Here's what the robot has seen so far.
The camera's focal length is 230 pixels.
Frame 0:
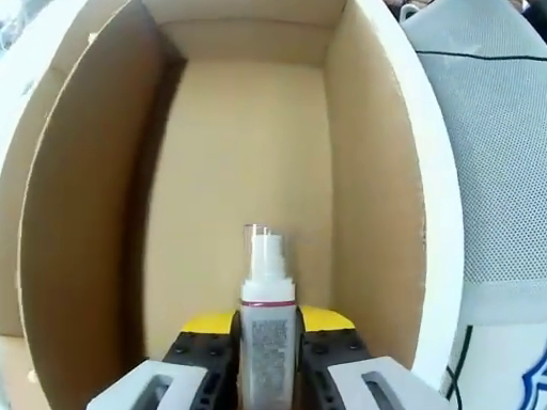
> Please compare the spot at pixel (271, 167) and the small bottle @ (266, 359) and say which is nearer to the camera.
small bottle @ (266, 359)
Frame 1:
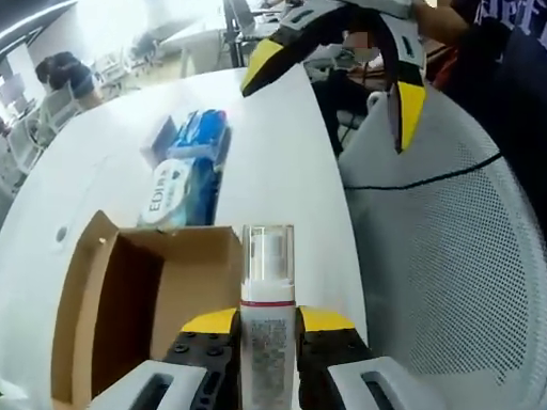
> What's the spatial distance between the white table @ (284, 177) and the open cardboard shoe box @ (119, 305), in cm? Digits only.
31.9
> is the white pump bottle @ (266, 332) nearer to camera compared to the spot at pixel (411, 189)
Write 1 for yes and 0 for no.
1
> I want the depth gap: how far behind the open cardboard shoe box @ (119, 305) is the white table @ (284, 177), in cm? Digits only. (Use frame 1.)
18.0
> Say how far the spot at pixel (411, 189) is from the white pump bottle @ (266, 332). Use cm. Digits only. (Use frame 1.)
23.9
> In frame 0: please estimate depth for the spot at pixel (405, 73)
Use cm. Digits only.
20.4
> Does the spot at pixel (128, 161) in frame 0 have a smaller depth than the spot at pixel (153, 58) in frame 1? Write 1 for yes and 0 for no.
1
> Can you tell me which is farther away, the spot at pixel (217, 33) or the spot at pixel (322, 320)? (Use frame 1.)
spot at pixel (217, 33)
